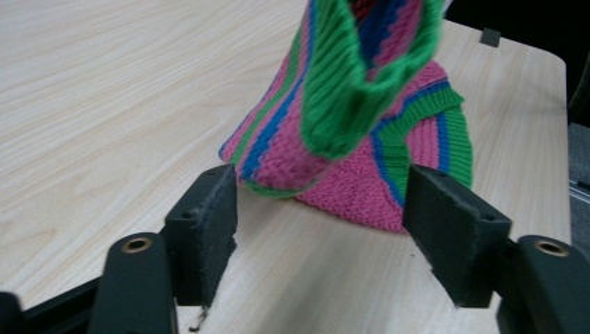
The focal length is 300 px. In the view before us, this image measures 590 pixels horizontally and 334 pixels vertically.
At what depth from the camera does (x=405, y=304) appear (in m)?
0.144

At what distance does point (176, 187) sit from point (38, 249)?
0.069 meters

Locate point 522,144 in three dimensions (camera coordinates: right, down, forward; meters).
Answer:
(0.177, -0.018, 0.233)

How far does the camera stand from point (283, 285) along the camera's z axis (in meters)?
0.144

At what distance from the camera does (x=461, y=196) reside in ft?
0.252

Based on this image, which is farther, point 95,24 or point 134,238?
point 95,24

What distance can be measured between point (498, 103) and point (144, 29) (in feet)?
1.118

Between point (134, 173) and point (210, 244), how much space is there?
12.7 cm

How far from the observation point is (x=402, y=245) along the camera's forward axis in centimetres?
16.5

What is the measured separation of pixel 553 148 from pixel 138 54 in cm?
35.0

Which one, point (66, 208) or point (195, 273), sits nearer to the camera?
point (195, 273)

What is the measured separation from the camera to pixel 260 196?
0.582 feet

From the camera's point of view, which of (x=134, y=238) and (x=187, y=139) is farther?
(x=187, y=139)

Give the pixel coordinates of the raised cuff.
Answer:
(362, 84)

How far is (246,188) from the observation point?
0.180m

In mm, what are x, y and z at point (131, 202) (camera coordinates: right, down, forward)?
(-90, 19, 166)

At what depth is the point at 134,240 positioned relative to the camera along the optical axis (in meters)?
0.070

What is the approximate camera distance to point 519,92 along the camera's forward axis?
0.284 metres
